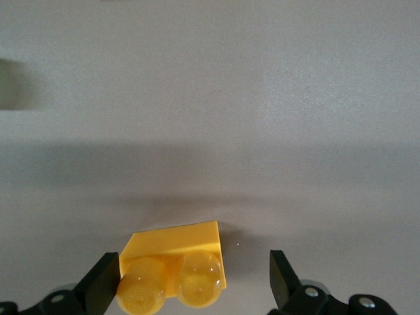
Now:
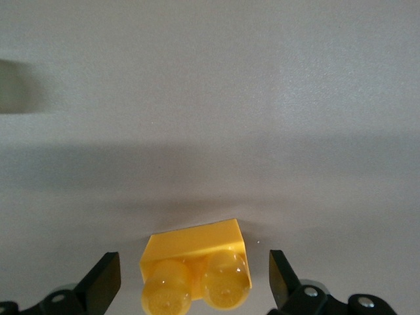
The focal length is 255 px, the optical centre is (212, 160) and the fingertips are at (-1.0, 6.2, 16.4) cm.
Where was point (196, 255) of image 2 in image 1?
[174, 254]
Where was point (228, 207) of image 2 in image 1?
[210, 209]
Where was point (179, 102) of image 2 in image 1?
[165, 106]
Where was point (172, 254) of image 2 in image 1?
[151, 252]
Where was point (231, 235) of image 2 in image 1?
[209, 237]
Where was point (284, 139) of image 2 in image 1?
[266, 145]
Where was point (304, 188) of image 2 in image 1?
[284, 193]
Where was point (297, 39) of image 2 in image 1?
[281, 50]
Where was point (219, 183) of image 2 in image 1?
[202, 185]
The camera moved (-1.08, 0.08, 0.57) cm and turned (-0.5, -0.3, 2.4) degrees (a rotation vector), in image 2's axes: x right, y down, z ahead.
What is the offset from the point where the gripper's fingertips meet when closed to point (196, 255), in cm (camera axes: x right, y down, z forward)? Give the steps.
Same point in image 1: (174, 254)
Lens distortion: small
Without the rotation = (174, 254) rotated by (0.5, 0.3, -2.4) degrees = (179, 253)
Disparity in x = 179 − 196 = -17 px
Pixels from centre = 179 − 212 = -33 px
Depth = (focal length × move right − pixels from centre × move ahead) / disparity = (255 × (-1.08) − (-33) × 0.57) / (-17) = (-275.4 − (-18.81)) / (-17) = -256.59 / (-17) = 15.1 cm
Right of the camera = (x − centre x) × depth / focal length = (196 − 212) × 15.1 / 255 = -0.9 cm
Down from the camera = (y − centre y) × depth / focal length = (255 − 160) × 15.1 / 255 = 5.6 cm
From the fingertips = (right, down, depth) − fingertips = (-0.9, 5.6, 15.1) − (-1.0, 6.2, 16.4) = (0.1, -0.6, -1.3) cm
Would closing now pinch that exact spot? yes
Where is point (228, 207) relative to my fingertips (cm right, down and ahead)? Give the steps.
Same point in image 1: (210, 209)
Lens distortion: small
Without the rotation = (210, 209) rotated by (0.5, 0.3, -2.4) degrees = (213, 207)
Disparity in x = 213 − 228 = -15 px
Pixels from centre = 213 − 212 = 1 px
Depth = (focal length × move right − pixels from centre × move ahead) / disparity = (255 × (-1.08) − 1 × 0.57) / (-15) = (-275.4 − 0.57) / (-15) = -275.97 / (-15) = 18.4 cm
Right of the camera = (x − centre x) × depth / focal length = (228 − 212) × 18.4 / 255 = 1.2 cm
Down from the camera = (y − centre y) × depth / focal length = (207 − 160) × 18.4 / 255 = 3.4 cm
From the fingertips = (right, down, depth) − fingertips = (1.2, 3.4, 18.4) − (-1.0, 6.2, 16.4) = (2.2, -2.8, 2.0) cm
Would closing now pinch that exact spot? no
